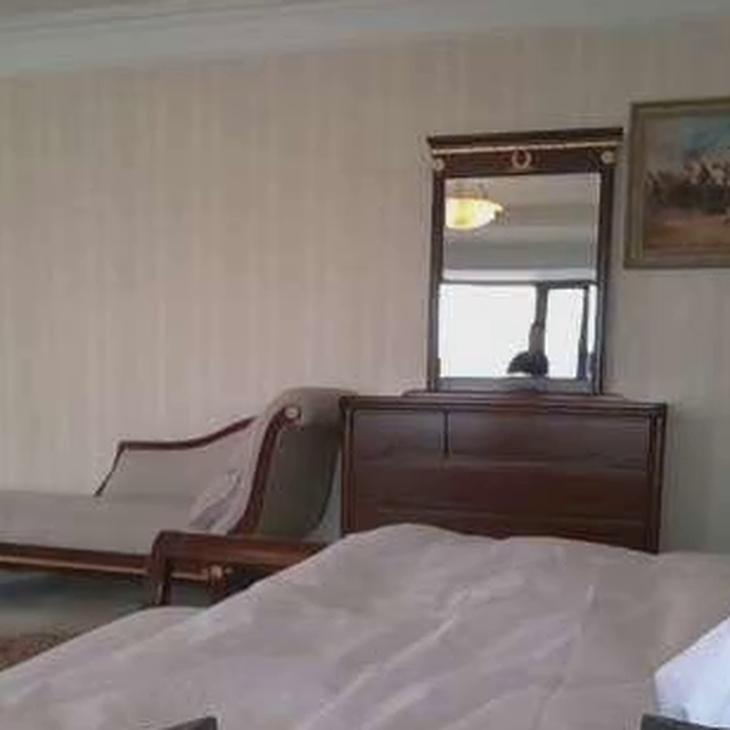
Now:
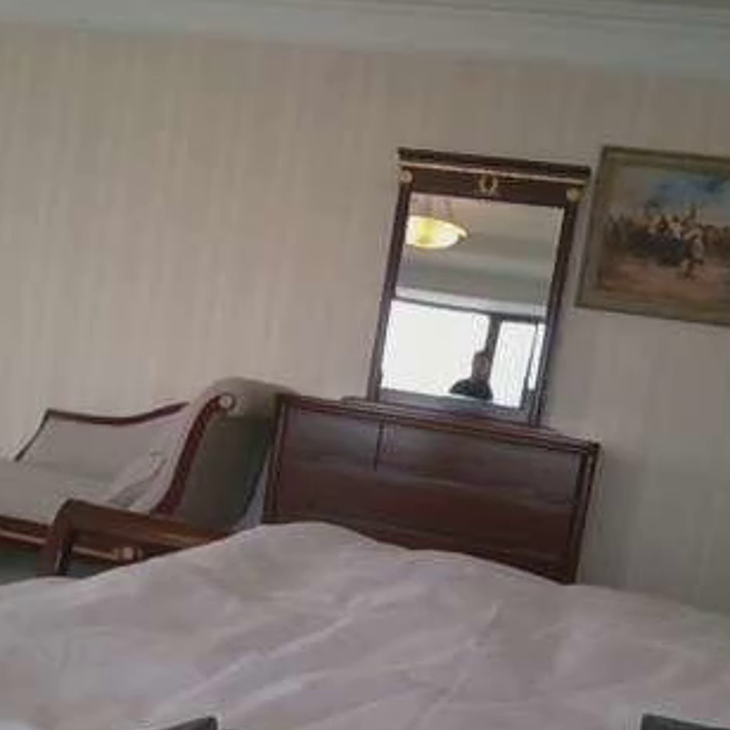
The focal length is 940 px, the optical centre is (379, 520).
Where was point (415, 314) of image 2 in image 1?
[465, 296]
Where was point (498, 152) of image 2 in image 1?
[527, 126]
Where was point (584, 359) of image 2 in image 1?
[639, 320]
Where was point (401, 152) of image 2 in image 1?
[431, 141]
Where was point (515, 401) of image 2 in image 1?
[576, 372]
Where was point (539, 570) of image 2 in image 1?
[624, 541]
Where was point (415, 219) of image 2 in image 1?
[451, 203]
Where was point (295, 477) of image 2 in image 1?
[367, 477]
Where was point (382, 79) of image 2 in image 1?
[402, 71]
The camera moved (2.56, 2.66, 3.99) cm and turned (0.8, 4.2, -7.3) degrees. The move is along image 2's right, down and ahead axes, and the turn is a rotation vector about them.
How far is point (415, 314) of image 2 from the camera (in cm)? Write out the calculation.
Same point in image 1: (465, 296)
Lens distortion: small
Without the rotation = (465, 296) rotated by (-0.8, -4.2, 7.3) degrees = (423, 319)
Disparity in x = 423 - 415 = 8 px, too small to triangulate
Depth ≈ 353.9 cm
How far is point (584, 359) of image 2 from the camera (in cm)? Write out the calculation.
Same point in image 1: (639, 320)
Lens distortion: small
Without the rotation = (639, 320) rotated by (-0.8, -4.2, 7.3) degrees = (588, 367)
Disparity in y = 367 - 359 = 8 px, too small to triangulate
Depth ≈ 345.4 cm
